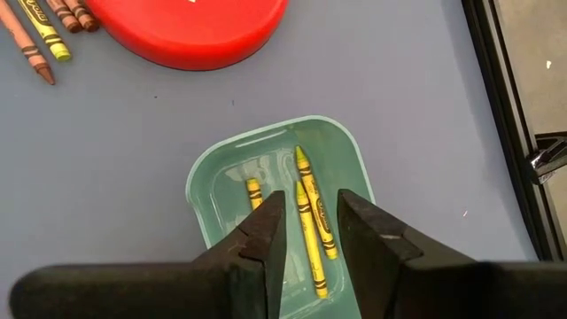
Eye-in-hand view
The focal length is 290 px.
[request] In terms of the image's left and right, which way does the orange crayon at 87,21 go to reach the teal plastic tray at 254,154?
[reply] right
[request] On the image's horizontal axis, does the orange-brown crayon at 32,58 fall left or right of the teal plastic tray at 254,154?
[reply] left
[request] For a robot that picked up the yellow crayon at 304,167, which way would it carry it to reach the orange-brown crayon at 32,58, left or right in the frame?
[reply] left
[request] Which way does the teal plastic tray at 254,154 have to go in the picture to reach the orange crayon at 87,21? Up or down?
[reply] up
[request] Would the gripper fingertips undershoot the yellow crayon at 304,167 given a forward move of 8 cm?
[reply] Yes.
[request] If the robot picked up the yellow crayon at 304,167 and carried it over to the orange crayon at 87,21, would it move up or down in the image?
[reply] up
